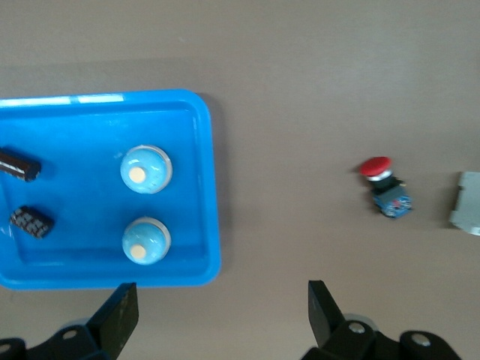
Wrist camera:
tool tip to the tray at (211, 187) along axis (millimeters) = 209
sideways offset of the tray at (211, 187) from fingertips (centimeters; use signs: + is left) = +2.6
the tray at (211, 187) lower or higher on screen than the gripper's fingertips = higher
